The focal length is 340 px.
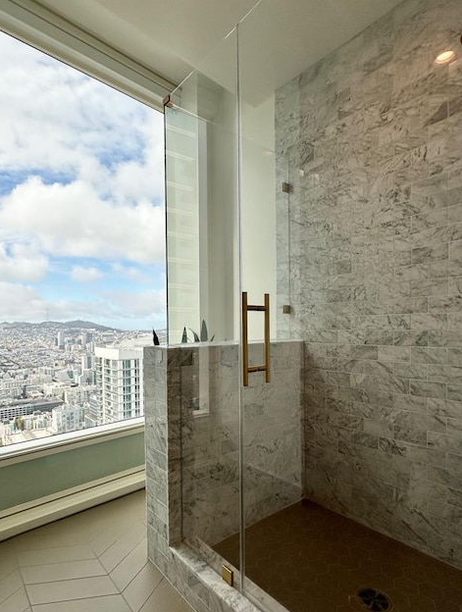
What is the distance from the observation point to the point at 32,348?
228 cm

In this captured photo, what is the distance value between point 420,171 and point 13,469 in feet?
9.24

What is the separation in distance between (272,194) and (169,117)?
2.57 ft

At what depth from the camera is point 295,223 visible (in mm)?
2209

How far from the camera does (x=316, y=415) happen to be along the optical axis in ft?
6.62

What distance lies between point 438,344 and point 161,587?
5.81ft

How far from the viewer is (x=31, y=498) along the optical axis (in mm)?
2040

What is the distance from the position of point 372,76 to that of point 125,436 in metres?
2.75

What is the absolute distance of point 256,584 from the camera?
127 centimetres

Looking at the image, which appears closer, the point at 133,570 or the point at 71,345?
the point at 133,570

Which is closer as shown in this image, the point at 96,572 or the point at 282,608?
the point at 282,608

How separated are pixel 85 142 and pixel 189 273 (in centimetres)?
130

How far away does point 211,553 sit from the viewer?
147 cm

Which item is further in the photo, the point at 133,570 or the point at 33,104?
the point at 33,104

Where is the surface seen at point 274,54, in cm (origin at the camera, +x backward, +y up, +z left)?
(-208, 138, -24)

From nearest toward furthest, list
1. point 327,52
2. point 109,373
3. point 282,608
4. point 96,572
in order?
point 282,608, point 96,572, point 327,52, point 109,373

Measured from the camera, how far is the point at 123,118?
2.78 m

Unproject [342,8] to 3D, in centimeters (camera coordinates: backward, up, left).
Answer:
(-190, 147, -56)

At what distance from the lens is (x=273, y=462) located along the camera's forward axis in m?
1.83

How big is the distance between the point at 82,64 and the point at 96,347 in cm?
197

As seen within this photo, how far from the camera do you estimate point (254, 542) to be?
1485 millimetres

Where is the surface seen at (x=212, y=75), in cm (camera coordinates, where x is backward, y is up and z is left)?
(-211, 129, 11)

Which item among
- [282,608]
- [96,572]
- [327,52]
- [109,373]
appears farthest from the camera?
[109,373]
